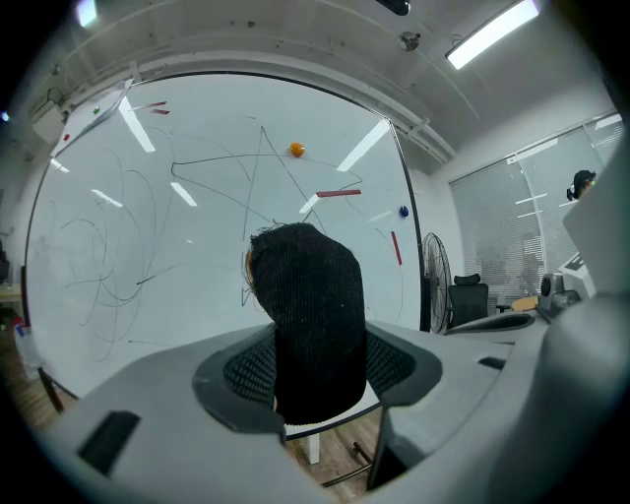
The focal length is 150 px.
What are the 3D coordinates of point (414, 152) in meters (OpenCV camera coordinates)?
(1.681, -1.679, 1.973)

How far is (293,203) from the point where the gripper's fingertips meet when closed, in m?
0.198

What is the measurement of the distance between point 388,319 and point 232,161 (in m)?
0.436

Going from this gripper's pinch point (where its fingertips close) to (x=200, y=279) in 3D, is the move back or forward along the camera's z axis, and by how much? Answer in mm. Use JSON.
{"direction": "forward", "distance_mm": 71}

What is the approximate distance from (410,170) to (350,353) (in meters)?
2.653

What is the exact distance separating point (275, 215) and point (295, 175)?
0.290 feet

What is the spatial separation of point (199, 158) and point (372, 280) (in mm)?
396

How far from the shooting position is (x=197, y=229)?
18.7 centimetres

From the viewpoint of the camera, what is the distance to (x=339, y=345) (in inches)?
3.68

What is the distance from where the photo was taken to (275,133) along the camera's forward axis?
251 millimetres

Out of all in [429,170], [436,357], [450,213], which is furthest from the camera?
[429,170]

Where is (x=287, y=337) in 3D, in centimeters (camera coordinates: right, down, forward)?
(-1.9, 6.0, 9.4)

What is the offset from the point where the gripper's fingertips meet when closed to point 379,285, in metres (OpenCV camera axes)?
(0.124, 0.020, 0.181)

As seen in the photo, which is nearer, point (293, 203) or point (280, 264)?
point (280, 264)

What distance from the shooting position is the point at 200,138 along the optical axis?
19.5 centimetres

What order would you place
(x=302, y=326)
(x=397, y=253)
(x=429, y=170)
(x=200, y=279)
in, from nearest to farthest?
(x=302, y=326)
(x=200, y=279)
(x=397, y=253)
(x=429, y=170)

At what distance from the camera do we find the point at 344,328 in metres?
0.096

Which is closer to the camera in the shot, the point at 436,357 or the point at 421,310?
the point at 436,357

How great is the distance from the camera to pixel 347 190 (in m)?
0.293

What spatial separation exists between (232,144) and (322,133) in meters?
0.200

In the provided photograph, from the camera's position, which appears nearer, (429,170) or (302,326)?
(302,326)

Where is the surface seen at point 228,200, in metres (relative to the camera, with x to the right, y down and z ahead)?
(-0.137, -0.080, 0.209)

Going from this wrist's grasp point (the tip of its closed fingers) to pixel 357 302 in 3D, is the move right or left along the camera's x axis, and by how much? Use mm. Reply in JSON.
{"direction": "right", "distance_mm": 23}

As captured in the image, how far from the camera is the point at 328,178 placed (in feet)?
0.917

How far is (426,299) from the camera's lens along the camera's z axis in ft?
1.117

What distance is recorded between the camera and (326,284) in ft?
0.326

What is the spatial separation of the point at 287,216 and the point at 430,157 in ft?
10.227
